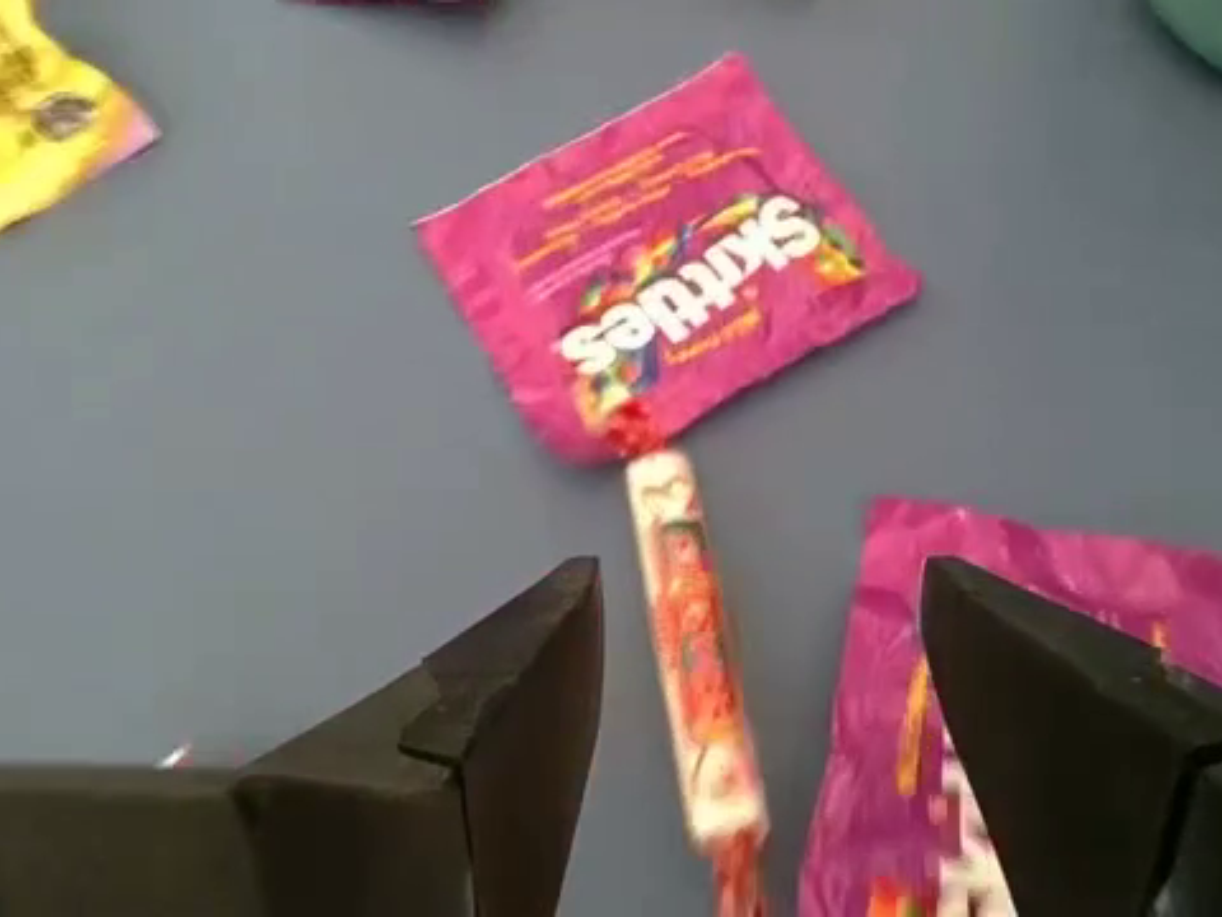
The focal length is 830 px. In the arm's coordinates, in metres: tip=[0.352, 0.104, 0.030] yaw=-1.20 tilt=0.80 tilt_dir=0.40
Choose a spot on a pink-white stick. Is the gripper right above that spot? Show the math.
Pink-white stick: pixel (693, 676)
Spot straight below the gripper: (756, 668)
Offset right in the image: about -0.011 m
Offset up in the image: about -0.002 m
Image right, in the arm's axes = (cos(yaw), sin(yaw)) = (cos(-1.20), sin(-1.20)) = (0.362, -0.932)
Image up, in the arm's axes = (-sin(yaw), cos(yaw)) = (0.932, 0.362)
Move = offset right * image right + offset up * image up = -0.011 * (0.362, -0.932) + (-0.002) * (0.932, 0.362) = (-0.006, 0.010) m
Goal = tip + move = (0.352, 0.104) + (-0.006, 0.010) = (0.346, 0.114) m
Distance to move = sqrt((-0.006)^2 + 0.010^2) = 0.012 m
Lined up (within 0.02 m)? 0.012 < 0.02, so yes
